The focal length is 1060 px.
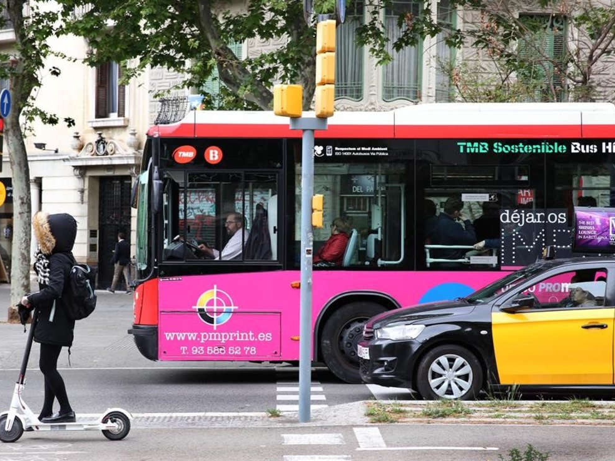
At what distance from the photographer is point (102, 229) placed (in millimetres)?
31692

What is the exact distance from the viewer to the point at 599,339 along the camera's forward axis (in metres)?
10.4

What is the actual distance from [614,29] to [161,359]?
10.6 metres

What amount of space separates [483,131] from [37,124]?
23.6 metres

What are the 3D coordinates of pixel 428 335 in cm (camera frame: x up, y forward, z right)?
(-105, 1059, 121)

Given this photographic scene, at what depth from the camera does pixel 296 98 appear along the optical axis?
9.43 metres

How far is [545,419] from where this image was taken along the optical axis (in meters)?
9.13

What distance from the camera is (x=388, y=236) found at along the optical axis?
12620mm

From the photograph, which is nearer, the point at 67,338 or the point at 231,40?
the point at 67,338

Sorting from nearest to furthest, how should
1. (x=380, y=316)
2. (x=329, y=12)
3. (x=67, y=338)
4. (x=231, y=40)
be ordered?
(x=67, y=338) < (x=380, y=316) < (x=329, y=12) < (x=231, y=40)

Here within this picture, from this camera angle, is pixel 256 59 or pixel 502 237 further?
pixel 256 59

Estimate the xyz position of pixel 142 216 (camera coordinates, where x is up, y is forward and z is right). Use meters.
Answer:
(0.17, 12.72, -1.99)

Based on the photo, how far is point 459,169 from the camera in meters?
12.7

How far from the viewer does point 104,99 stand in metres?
31.4

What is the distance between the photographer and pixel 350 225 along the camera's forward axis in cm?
1263

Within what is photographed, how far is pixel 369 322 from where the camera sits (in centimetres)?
1139

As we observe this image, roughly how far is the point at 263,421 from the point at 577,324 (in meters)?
3.22

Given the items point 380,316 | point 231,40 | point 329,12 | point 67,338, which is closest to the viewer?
point 67,338

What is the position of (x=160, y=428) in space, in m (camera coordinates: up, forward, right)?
(-1.78, 9.49, -1.33)

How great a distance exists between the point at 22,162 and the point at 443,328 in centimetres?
1246

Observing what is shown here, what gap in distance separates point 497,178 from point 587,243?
1301mm

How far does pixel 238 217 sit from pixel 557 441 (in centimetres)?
546

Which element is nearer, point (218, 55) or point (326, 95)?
point (326, 95)
